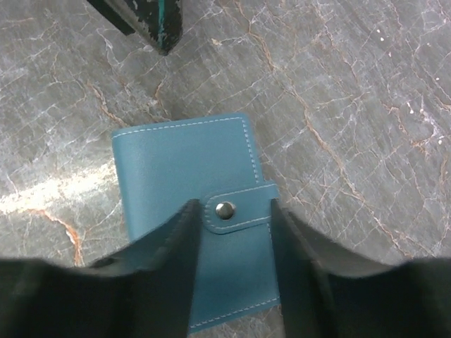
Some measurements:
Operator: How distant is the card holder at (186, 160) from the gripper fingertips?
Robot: 3.4 cm in a straight line.
